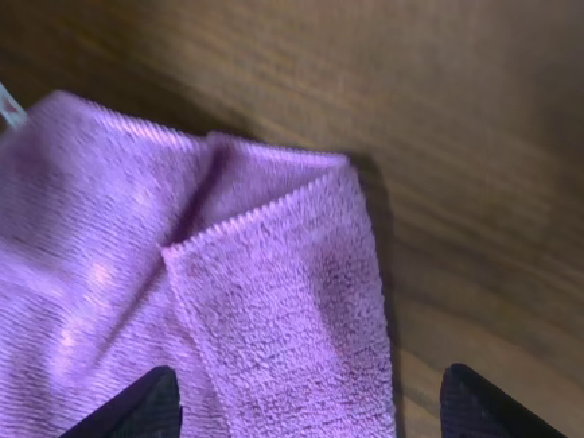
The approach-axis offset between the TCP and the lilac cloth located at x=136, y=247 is 7.0 cm.
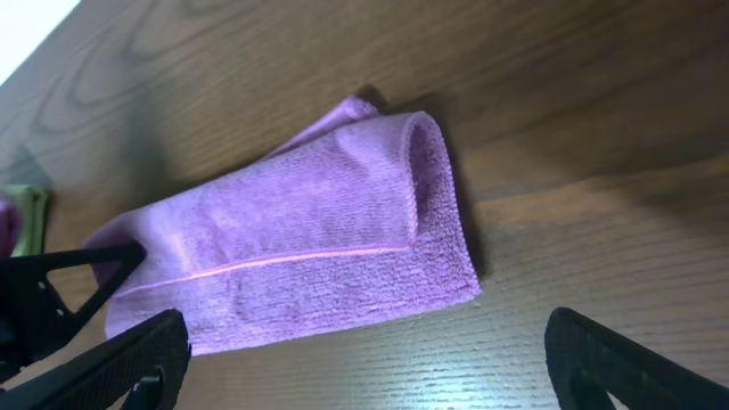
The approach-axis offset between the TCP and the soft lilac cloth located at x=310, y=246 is 10.9 cm.
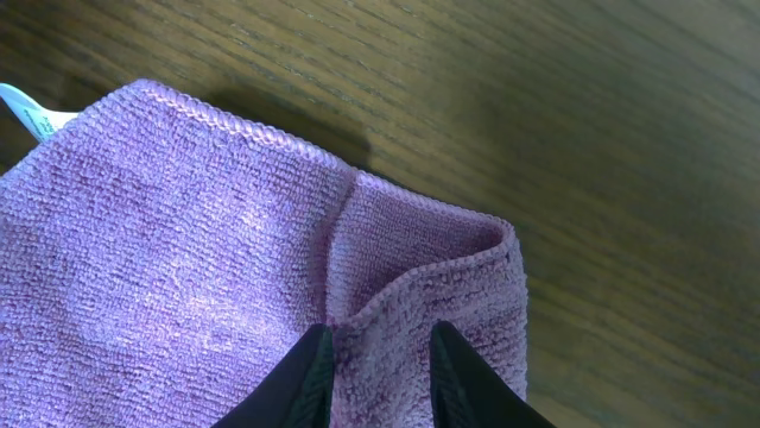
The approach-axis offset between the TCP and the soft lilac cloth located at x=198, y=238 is 3.0 cm.
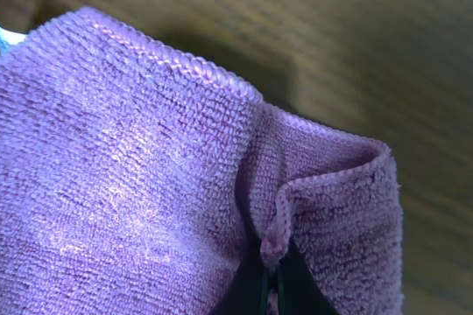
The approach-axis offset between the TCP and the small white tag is 3.4 cm.
